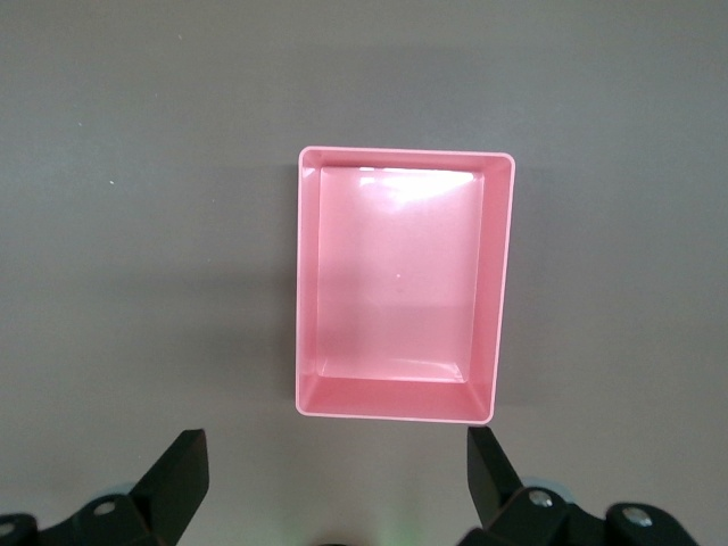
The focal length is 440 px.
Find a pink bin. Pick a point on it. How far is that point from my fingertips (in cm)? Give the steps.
Where the fingertips would meet: at (337, 435), depth ≈ 16.4 cm
Pink bin: at (403, 228), depth ≈ 59.9 cm
Ahead = object depth - fingertip depth = 59.9 - 16.4 = 43.5 cm
Right of the fingertips ≈ 6.1 cm
Down from the fingertips ≈ -12.3 cm
Total distance = sqrt(ahead^2 + right^2 + down^2) = sqrt(43.5^2 + 6.1^2 + (-12.3)^2) = 45.6 cm
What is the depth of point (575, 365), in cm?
62.0
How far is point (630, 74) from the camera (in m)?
0.556
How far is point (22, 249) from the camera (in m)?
0.624
